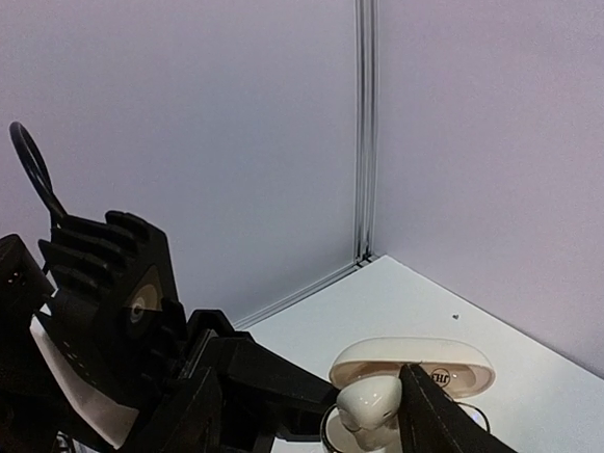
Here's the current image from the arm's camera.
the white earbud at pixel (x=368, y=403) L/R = Right.
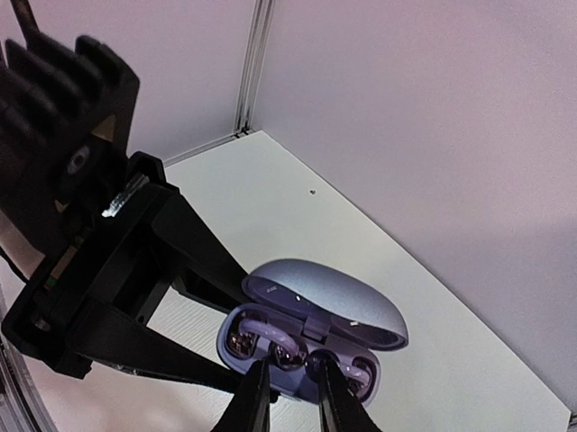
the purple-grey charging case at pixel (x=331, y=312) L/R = Right.
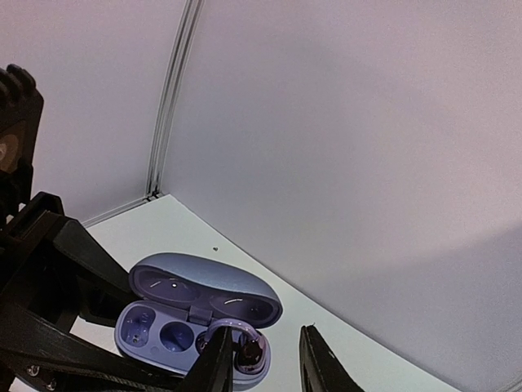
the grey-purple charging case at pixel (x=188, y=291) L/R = Left.
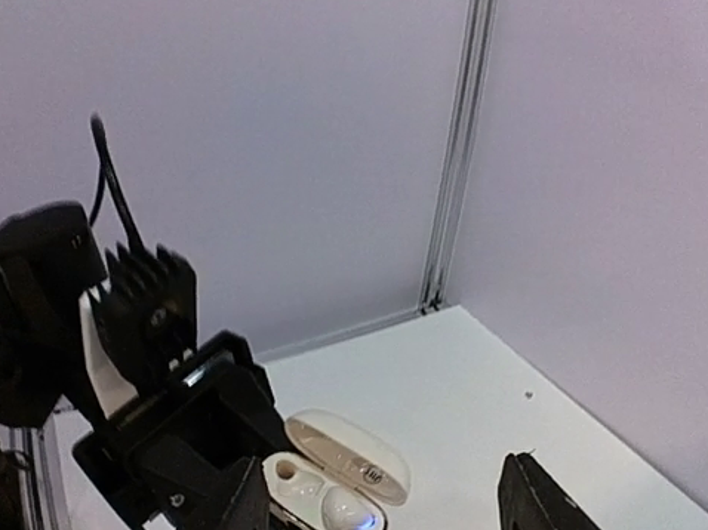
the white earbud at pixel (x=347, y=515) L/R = Left.
